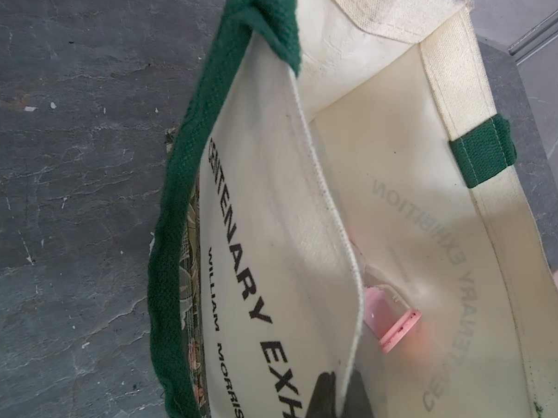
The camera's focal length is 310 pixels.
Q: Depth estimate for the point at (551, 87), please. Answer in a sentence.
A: Along the camera's viewing axis, the point at (551, 87) is 0.598 m out.
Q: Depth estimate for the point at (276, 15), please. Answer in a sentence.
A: Along the camera's viewing axis, the point at (276, 15) is 0.082 m out.
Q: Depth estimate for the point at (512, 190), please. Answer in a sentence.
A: Along the camera's viewing axis, the point at (512, 190) is 0.184 m out.
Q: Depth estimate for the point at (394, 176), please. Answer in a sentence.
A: Along the camera's viewing axis, the point at (394, 176) is 0.220 m out.
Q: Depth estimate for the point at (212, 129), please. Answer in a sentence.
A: Along the camera's viewing axis, the point at (212, 129) is 0.127 m out.
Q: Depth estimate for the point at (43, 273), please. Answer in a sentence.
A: Along the camera's viewing axis, the point at (43, 273) is 0.259 m out.
